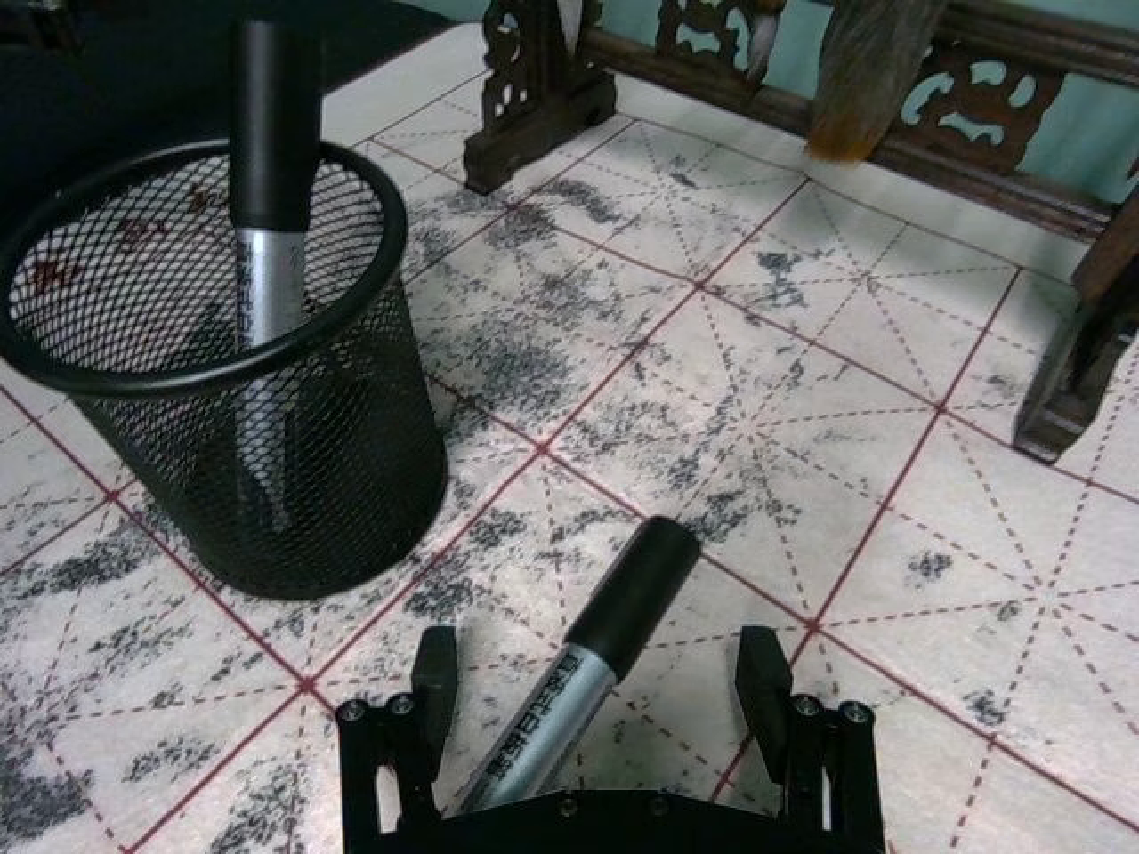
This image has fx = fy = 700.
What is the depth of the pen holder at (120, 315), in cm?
19.4
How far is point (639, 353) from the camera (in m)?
0.265
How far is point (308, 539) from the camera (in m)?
0.184
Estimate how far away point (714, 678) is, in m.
0.191
